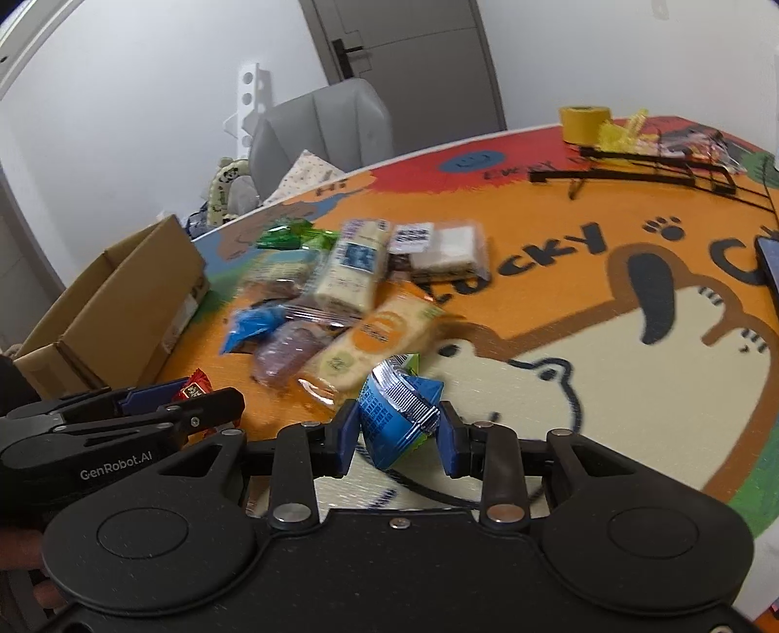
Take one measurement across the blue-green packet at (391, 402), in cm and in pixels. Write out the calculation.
True size ≈ 3.3 cm
Edges: (369, 374), (422, 442)
Apparent size = sqrt((422 - 369)^2 + (442 - 374)^2) = 86 px
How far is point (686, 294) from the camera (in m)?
0.181
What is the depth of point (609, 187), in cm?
30.6
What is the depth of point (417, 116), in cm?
171.4
